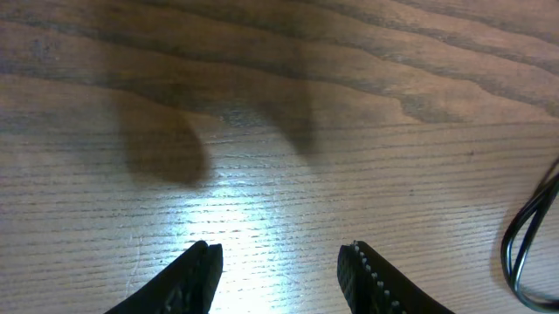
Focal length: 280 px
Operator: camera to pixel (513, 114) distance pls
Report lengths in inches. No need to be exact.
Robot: Approx. 6 in.
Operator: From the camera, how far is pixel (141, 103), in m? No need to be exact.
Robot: Approx. 0.10 m.
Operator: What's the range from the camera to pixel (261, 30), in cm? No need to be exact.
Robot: Approx. 10 cm.
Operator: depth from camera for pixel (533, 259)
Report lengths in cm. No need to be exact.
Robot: Approx. 19 cm.
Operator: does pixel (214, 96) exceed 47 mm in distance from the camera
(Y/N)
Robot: Y.
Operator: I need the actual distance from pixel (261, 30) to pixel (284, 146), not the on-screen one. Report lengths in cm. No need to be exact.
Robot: Approx. 5 cm.
